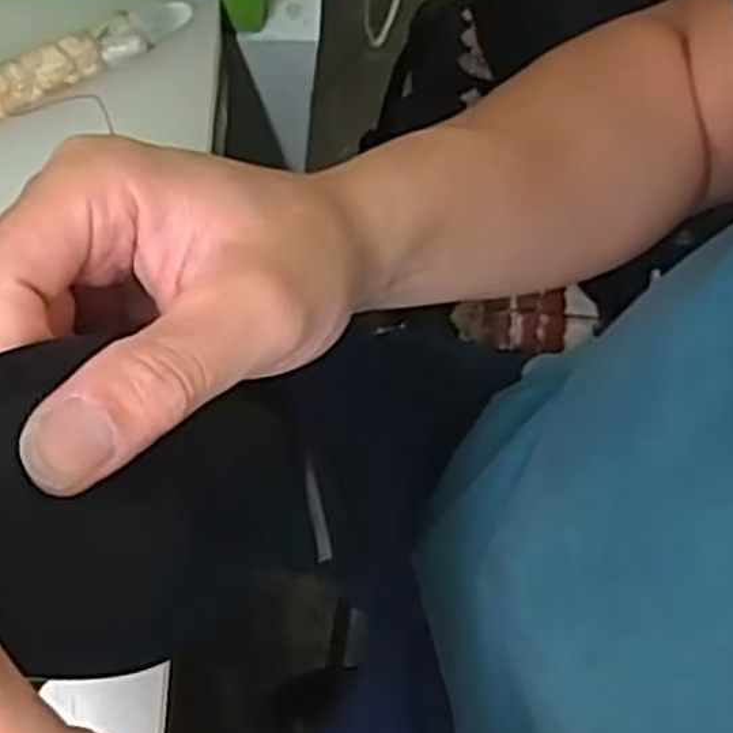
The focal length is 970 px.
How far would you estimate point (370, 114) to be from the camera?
1.36 metres

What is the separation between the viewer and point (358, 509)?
0.59 metres

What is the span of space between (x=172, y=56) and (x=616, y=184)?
235 millimetres

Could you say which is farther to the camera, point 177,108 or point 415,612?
point 415,612

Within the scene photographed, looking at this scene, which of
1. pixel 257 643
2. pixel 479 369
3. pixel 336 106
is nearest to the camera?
pixel 257 643

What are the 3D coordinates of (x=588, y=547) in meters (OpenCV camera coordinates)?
(0.075, 0.063, 0.352)

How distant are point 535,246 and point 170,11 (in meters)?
0.24

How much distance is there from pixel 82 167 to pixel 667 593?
0.22 m

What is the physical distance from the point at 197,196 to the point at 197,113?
0.916ft

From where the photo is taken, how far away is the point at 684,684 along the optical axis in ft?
1.01

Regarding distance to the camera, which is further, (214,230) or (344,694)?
(344,694)

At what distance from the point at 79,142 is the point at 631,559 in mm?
219

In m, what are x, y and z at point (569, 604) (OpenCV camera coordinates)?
(0.072, 0.086, 0.365)

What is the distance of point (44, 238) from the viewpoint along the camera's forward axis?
223 mm

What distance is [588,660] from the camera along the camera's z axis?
35.6 centimetres

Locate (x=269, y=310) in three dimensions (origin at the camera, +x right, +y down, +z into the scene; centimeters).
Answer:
(-2.4, -1.4, 23.5)

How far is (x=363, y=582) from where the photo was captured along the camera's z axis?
580mm

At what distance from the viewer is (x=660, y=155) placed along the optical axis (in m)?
0.41

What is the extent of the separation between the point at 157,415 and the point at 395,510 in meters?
0.39

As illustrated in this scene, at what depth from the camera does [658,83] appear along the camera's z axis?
400 mm

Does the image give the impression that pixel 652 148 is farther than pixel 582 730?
Yes

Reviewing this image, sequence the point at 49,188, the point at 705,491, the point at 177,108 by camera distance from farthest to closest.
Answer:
the point at 177,108 > the point at 705,491 > the point at 49,188

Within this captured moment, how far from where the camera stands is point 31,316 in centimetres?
22.0
